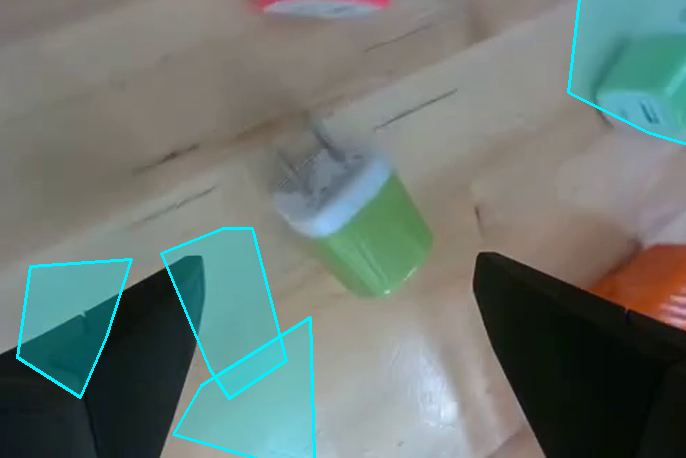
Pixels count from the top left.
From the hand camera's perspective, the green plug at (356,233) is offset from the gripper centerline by 0.4cm up.
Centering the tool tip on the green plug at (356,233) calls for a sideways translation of 0.2cm right.
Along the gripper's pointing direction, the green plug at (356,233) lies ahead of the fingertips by 1.6cm.
